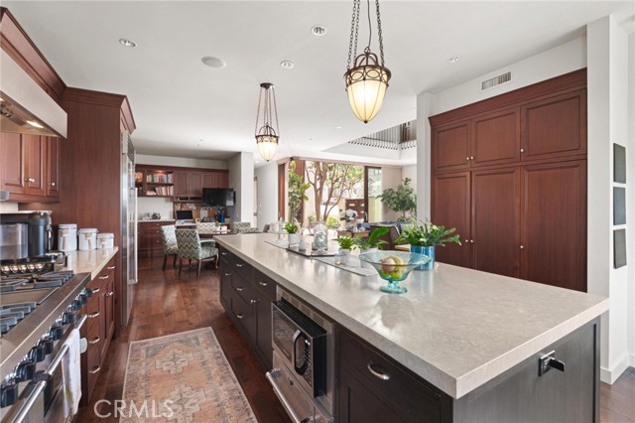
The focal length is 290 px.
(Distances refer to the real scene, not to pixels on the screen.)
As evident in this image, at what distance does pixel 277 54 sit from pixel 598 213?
298cm

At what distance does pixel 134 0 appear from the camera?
6.34 feet

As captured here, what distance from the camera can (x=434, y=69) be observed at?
3012mm

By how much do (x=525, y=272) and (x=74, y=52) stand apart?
455cm

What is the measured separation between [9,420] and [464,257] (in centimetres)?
363

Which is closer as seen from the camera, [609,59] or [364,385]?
[364,385]

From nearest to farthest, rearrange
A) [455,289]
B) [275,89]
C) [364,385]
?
1. [364,385]
2. [455,289]
3. [275,89]

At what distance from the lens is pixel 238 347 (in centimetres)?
276

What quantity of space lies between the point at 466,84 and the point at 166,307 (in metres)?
4.61

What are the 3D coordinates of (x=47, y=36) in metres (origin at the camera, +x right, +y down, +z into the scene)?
(-2.11, -1.36, 2.27)

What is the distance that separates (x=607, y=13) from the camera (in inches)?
85.3

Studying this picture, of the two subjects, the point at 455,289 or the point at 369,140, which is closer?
the point at 455,289

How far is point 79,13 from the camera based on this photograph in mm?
2041

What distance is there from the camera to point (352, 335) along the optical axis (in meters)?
1.15

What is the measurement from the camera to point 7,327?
1.03 metres

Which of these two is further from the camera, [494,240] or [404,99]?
[404,99]

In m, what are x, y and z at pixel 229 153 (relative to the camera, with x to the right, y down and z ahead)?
(-2.35, -1.56, 7.81)

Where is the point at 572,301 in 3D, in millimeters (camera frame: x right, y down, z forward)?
(1119, 393, 1276)

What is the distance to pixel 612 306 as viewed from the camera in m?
2.28

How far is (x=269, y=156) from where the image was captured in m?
3.59

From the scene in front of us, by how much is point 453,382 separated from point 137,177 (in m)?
8.76

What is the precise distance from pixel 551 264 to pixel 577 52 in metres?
1.85

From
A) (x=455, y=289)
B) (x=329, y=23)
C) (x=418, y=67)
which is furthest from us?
(x=418, y=67)
